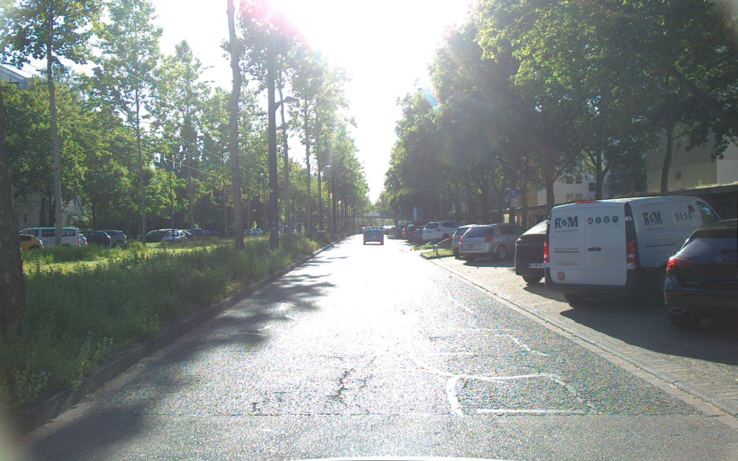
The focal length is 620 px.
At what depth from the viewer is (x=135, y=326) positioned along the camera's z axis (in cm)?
756

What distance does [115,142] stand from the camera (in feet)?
232

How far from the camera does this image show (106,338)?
23.5 feet

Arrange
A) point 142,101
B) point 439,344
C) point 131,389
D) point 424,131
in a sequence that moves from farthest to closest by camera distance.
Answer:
point 424,131 > point 142,101 > point 439,344 > point 131,389

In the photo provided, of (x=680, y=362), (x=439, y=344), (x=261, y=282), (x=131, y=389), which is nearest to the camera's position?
(x=131, y=389)

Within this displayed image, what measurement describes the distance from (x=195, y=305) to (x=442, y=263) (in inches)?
626

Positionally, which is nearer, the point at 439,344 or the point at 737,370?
the point at 737,370

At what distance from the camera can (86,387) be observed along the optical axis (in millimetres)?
5503

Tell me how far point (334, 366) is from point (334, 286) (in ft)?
29.0

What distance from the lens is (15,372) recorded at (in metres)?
5.12

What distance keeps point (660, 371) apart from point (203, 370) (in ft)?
15.9

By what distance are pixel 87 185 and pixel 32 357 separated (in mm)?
63358

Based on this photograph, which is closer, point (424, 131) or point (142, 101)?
point (142, 101)

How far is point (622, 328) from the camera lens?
29.3ft

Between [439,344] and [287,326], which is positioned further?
[287,326]

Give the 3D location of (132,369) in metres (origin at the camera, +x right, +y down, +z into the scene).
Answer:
(-2.57, 1.43, 6.55)

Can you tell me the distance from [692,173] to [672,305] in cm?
5607

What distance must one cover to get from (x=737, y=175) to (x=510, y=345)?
55.2m

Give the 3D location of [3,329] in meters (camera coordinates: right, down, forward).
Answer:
(-3.61, 0.95, 6.04)

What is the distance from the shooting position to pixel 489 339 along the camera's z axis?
27.7 ft

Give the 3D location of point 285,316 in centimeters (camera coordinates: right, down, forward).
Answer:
(-152, 145, 1051)

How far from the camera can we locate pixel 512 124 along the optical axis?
4135 cm

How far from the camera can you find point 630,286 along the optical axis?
10.2 m
